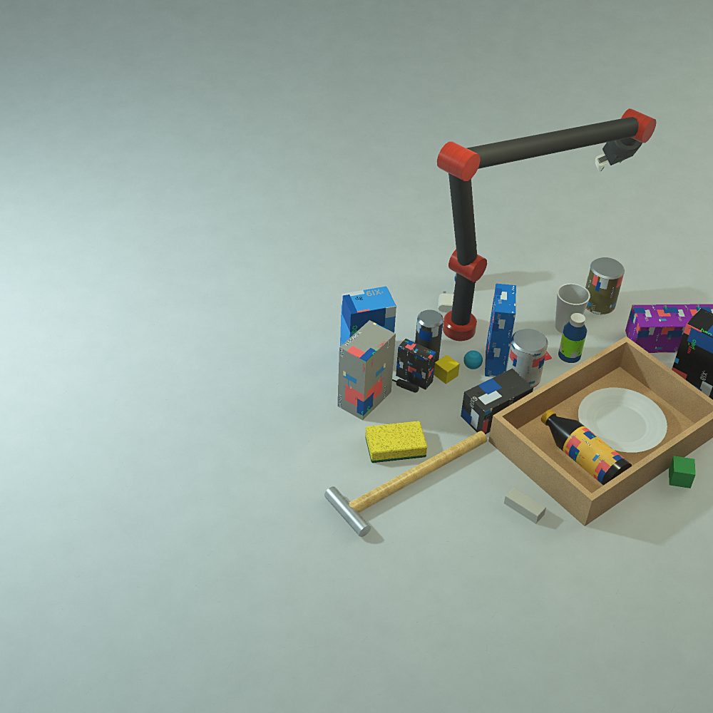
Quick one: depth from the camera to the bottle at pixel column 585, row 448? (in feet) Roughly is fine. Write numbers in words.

seven feet

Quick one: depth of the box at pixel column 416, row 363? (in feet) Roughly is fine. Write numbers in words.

seven feet

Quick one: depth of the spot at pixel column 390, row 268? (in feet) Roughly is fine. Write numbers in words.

eight feet

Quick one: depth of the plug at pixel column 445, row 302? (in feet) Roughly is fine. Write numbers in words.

eight feet

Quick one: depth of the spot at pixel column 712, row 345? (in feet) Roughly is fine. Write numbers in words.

seven feet

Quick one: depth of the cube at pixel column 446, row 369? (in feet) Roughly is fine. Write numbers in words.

eight feet

